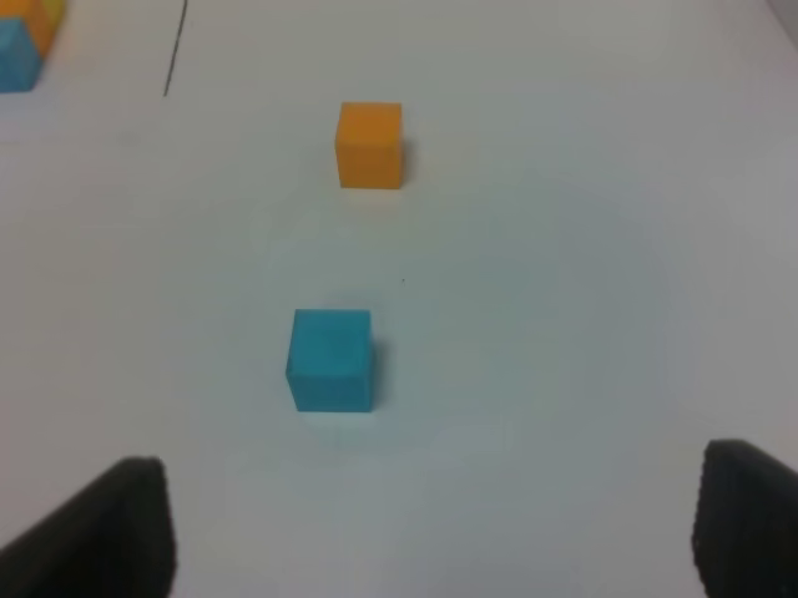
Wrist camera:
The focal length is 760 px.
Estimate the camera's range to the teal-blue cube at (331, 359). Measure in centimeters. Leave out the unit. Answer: 37.5
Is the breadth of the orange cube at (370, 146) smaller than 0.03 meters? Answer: no
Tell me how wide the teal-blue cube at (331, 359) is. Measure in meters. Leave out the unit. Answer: 0.042
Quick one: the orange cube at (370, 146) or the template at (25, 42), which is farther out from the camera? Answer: template
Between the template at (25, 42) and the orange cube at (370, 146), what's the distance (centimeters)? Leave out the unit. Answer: 30.0
